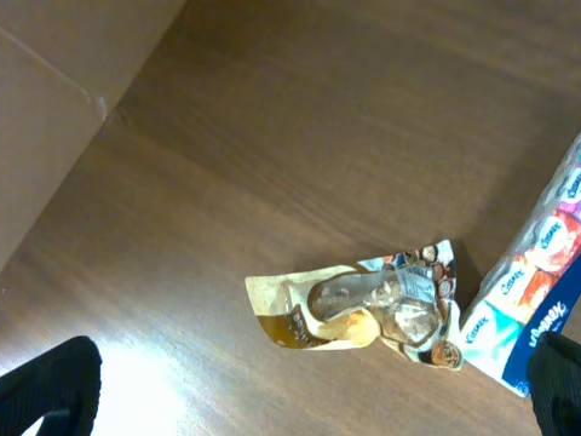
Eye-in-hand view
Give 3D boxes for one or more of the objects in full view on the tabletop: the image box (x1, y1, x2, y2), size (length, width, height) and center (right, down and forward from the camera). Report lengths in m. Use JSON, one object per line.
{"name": "crumpled snack wrapper", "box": [246, 240, 462, 369], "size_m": [0.211, 0.117, 0.062], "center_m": [0.061, 0.080, 0.399]}

